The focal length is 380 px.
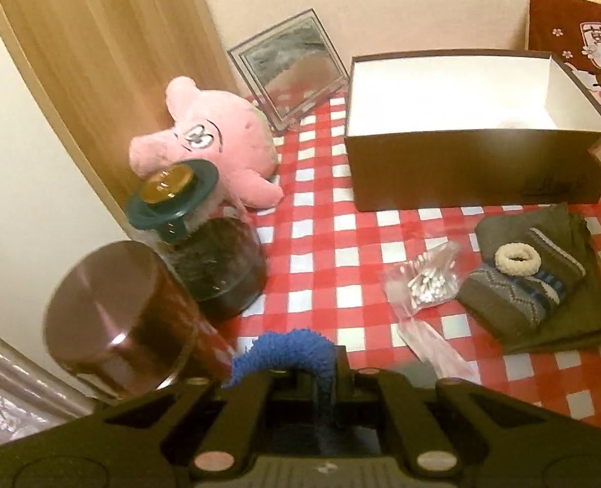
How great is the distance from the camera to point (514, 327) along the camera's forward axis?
0.304 metres

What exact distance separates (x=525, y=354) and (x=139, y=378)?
0.337 m

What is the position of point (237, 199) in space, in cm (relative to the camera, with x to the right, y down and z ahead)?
(-6.8, -4.8, 40.0)

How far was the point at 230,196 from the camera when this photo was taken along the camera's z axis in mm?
380

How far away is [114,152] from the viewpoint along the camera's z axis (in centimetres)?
39.5

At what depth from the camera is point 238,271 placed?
38.9cm

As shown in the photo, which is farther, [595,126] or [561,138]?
[595,126]

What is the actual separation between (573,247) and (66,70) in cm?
59.1

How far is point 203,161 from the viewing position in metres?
0.378

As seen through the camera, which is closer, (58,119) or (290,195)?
(58,119)

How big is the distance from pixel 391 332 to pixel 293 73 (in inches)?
19.52

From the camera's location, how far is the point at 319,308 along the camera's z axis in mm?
410

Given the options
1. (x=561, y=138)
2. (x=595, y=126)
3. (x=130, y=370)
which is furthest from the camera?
(x=595, y=126)

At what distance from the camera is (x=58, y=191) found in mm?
329

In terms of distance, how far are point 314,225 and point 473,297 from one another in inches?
8.87

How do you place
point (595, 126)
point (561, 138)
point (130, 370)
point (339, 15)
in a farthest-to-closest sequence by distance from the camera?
point (339, 15) → point (595, 126) → point (561, 138) → point (130, 370)

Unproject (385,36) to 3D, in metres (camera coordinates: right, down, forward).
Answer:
(0.168, -0.432, 0.688)

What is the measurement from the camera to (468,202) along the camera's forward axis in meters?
0.445

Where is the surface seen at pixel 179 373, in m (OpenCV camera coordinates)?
(-0.084, 0.088, 0.241)

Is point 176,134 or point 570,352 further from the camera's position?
point 176,134

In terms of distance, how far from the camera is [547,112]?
0.530 meters

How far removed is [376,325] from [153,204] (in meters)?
0.252

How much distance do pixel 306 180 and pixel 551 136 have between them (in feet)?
1.128
